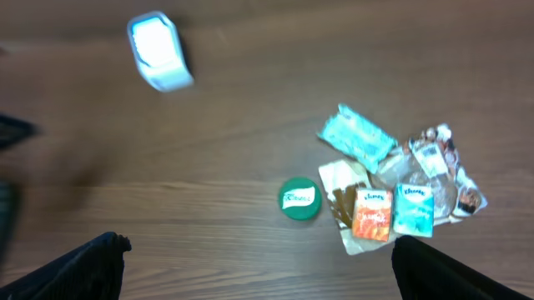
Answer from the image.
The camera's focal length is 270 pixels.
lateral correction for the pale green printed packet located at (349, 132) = right
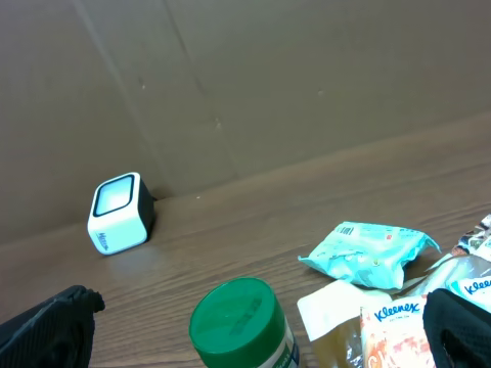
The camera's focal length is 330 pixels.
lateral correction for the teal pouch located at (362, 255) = right
